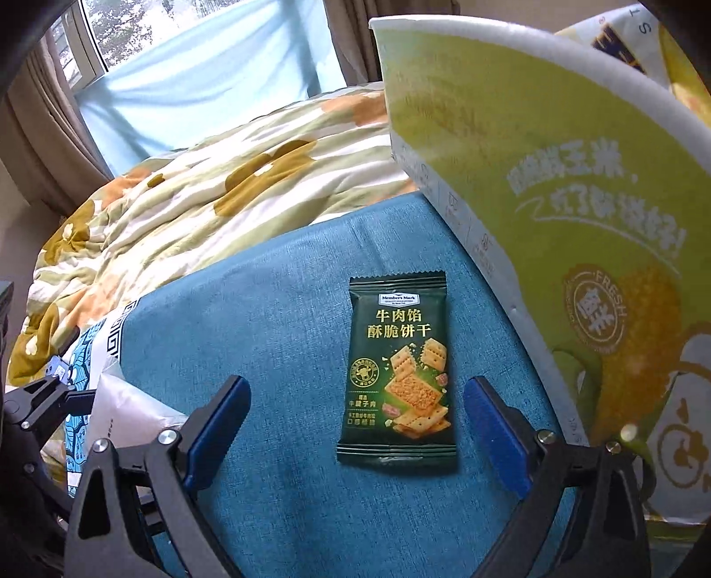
Find the flowered quilt. Give the pixel, then the depth in inches. Don't guess: give 'can't see it' if it isn't shown.

(200, 177), 23 inches

Any blue cloth in view?

Yes

Give a pixel on the dark green cracker packet, and its distance along the optical axis in inches. Don't guess: give 'can't see it' if it isn't shown.

(400, 368), 5 inches

what is distance of the spot at pixel (366, 194) to the camera
(in inches) Roughly is fine.

17

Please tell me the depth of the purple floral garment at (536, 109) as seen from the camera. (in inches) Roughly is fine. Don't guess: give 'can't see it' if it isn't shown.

can't see it

camera to the spot at pixel (439, 321) distance pls
(in inches) Roughly is fine.

5

